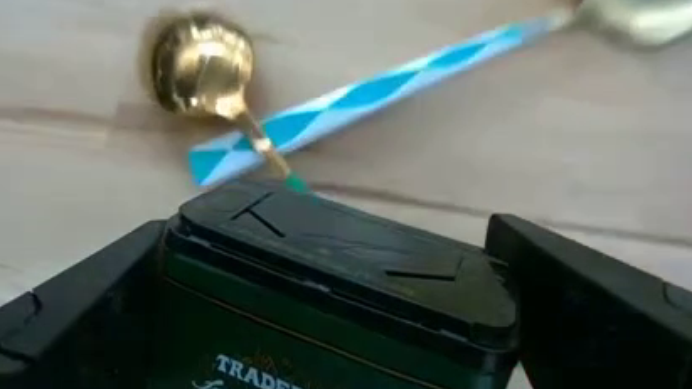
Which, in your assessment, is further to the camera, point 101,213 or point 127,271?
point 101,213

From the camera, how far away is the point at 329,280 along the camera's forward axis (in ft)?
0.271

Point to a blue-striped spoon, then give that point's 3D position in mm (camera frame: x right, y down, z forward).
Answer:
(494, 37), at (48, -52, 183)

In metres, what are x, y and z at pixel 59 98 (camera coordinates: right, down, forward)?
(-0.114, -0.038, 0.207)

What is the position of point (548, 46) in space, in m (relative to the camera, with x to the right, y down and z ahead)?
(0.070, -0.052, 0.195)

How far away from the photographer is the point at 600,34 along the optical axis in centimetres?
19.4

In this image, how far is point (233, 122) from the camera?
19.4 centimetres

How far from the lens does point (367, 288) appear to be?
0.081m

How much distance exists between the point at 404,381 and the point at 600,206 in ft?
0.406

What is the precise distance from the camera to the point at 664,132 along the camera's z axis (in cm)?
18.5

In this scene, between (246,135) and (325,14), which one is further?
(325,14)

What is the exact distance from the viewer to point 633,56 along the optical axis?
19.1 cm

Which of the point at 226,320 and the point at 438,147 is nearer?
the point at 226,320

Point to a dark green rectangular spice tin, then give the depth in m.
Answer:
(327, 335), 0.083 m

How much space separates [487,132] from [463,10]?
47 millimetres

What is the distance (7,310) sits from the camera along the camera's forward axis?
66 mm

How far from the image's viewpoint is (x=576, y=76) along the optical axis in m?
0.191

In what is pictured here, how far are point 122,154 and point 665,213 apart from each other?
0.604 ft

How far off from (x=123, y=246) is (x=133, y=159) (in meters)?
0.118
